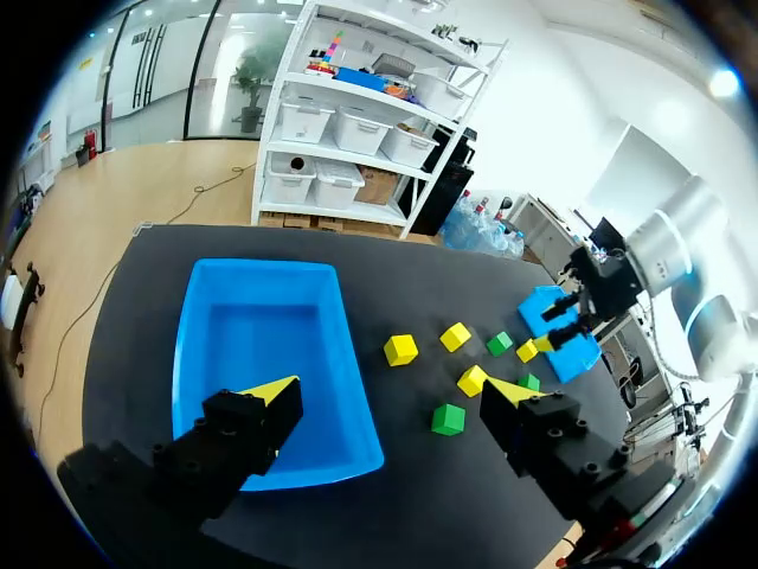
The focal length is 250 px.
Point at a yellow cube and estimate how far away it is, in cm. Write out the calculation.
Pixel: (400, 350)
Endpoints: (386, 354), (415, 344)
Size in pixels = sqrt((415 - 386)^2 + (354 - 344)^2) = 31 px
True size: about 4.0 cm
Distance from the camera = focal length * true size / size in pixels = 250 * 4.0 / 31 = 32.3 cm
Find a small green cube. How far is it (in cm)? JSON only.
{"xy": [530, 382], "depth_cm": 35.4}
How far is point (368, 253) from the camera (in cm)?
45.6
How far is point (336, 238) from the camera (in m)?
0.445
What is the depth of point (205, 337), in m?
0.227
